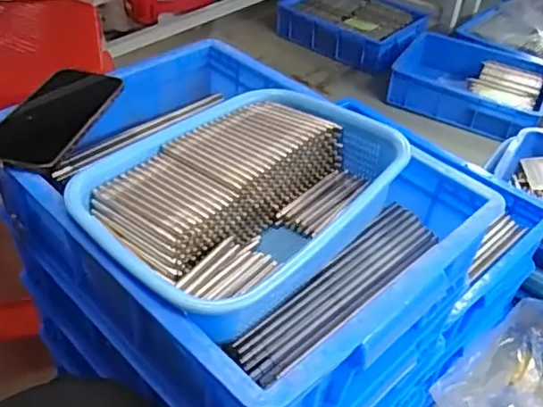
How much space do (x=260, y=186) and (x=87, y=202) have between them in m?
0.151

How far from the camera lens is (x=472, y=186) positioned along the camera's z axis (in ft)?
1.744

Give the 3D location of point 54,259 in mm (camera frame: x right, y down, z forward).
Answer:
(-204, 52, 545)

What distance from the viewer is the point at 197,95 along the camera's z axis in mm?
712

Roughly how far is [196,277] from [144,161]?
128 mm

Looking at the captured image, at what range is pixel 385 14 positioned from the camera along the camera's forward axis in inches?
75.87

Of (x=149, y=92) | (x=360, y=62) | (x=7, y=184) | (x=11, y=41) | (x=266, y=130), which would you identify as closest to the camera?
(x=7, y=184)

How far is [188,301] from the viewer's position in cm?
39.1

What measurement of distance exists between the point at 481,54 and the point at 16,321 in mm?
1436

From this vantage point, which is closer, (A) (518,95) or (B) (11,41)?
(B) (11,41)

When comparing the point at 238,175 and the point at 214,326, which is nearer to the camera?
the point at 214,326

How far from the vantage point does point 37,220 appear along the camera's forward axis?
0.529 meters

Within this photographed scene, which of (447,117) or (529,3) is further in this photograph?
(529,3)

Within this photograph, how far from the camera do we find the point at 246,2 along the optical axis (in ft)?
5.813

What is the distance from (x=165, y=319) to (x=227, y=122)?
0.815ft

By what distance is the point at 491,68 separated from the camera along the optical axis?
64.95 inches

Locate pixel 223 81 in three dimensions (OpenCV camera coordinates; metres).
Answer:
(-0.059, -0.150, 0.717)

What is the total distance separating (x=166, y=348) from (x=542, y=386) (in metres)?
0.690

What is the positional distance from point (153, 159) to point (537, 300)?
2.236 ft

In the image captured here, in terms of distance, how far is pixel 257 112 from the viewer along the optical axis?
0.603m

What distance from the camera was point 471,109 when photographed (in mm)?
1517

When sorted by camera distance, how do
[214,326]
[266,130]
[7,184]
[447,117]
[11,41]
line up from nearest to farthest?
1. [214,326]
2. [7,184]
3. [266,130]
4. [11,41]
5. [447,117]

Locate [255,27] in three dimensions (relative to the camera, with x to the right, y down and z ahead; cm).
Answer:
(-5.2, -58.8, 193.7)
